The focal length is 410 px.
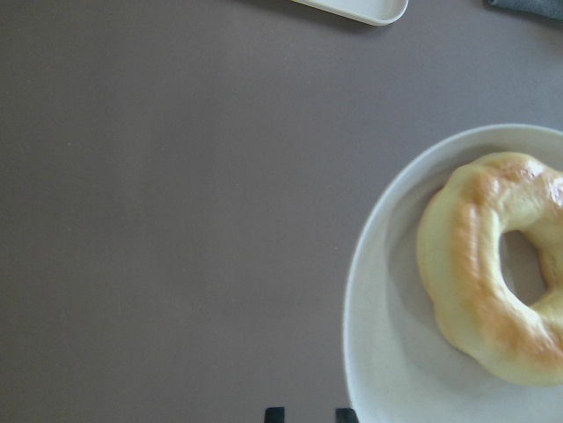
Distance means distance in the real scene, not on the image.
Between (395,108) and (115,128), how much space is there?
24.4 centimetres

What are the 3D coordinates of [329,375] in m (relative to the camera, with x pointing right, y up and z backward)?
(0.040, -0.136, -0.344)

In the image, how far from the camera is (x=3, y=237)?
27.2 cm

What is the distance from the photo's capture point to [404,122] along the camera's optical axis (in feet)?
1.259

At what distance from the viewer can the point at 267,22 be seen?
343mm

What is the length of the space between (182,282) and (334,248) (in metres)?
0.130

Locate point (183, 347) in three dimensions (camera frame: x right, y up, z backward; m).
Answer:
(-0.074, -0.100, -0.307)

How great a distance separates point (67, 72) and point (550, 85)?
1.574ft

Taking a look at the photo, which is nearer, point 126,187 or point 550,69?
point 126,187

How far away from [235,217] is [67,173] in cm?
12.4

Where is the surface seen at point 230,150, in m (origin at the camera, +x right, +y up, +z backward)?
(-0.041, 0.051, -0.327)

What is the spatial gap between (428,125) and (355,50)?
100 millimetres

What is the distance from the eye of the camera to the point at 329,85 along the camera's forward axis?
0.360 m

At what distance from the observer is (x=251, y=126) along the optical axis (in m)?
0.334

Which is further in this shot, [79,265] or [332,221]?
[332,221]

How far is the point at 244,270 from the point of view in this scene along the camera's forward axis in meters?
0.325

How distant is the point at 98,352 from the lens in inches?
11.31

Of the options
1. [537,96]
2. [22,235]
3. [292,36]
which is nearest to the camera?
[22,235]

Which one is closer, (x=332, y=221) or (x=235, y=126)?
(x=235, y=126)

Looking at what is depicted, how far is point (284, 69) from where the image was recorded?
0.346m

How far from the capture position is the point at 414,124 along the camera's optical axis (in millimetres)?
387

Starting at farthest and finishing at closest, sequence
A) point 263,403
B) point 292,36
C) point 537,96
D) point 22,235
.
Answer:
point 537,96
point 292,36
point 263,403
point 22,235

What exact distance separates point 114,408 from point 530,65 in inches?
20.24
